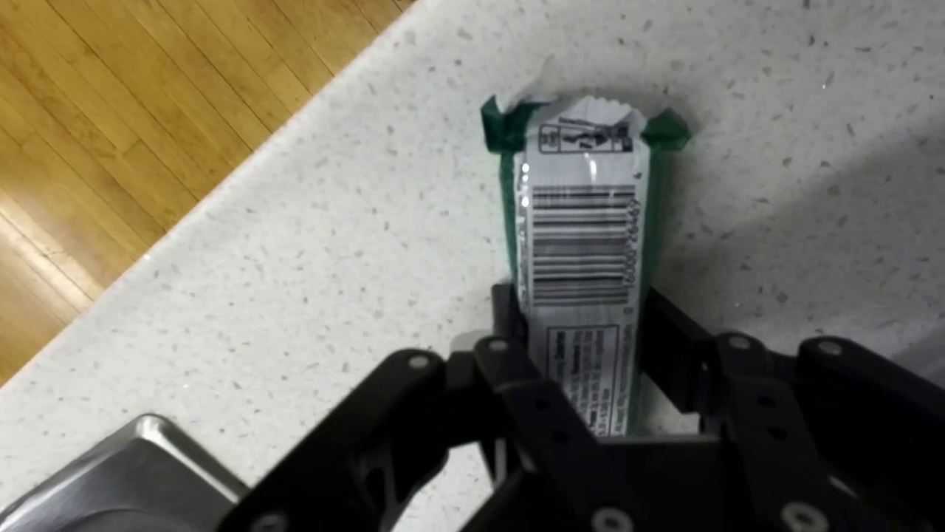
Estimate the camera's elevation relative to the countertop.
15.5 centimetres
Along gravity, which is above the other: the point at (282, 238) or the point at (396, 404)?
the point at (396, 404)
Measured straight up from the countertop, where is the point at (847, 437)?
5.4 centimetres
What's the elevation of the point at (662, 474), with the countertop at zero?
8.5 centimetres
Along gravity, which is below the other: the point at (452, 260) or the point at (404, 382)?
the point at (452, 260)
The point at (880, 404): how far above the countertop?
5.8 centimetres
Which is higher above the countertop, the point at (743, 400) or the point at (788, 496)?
the point at (788, 496)
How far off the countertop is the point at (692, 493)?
8.8 centimetres
